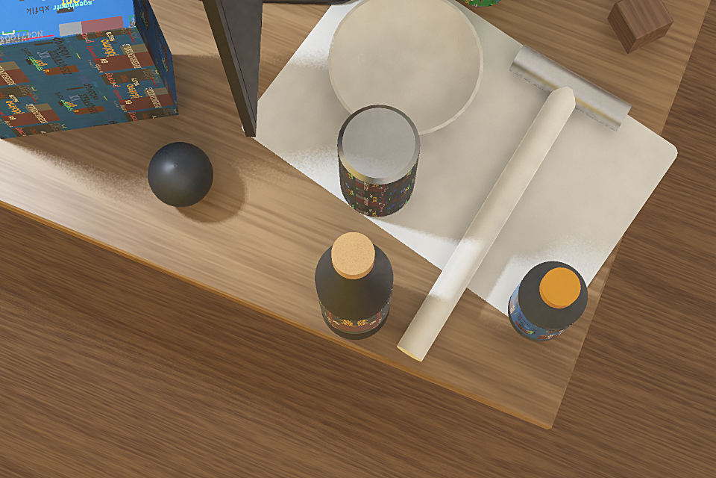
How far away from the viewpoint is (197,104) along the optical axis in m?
1.103

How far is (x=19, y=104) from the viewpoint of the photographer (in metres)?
1.017

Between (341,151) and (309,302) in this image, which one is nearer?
(341,151)

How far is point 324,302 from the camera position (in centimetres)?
92.5

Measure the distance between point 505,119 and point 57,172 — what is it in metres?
0.405

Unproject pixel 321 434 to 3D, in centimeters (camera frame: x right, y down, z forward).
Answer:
(-4.9, 26.2, 164.0)

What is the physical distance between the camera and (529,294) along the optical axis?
96.9 cm

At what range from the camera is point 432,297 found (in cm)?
104.1

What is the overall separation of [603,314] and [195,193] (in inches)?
31.55

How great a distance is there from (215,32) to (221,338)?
944mm

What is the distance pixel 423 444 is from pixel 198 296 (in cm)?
36.6

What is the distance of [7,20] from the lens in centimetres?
89.7

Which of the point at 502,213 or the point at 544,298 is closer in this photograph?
the point at 544,298

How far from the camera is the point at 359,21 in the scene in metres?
1.096

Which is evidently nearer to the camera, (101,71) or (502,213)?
(101,71)

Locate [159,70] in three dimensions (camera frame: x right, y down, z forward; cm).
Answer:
(-16.3, -13.9, 100.4)

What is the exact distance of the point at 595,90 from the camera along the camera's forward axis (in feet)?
3.530
